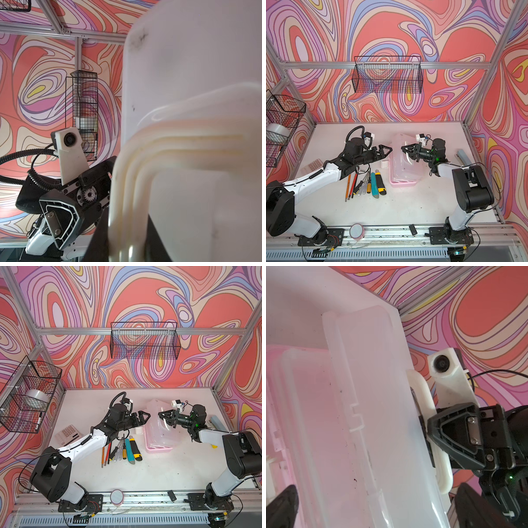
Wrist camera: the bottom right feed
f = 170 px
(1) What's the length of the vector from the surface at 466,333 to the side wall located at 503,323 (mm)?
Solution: 104 millimeters
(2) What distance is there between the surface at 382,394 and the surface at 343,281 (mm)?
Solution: 427 millimeters
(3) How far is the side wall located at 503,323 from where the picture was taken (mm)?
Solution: 591 millimeters
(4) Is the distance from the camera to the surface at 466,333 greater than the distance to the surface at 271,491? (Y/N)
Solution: Y
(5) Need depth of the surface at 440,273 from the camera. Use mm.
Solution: 647 millimeters
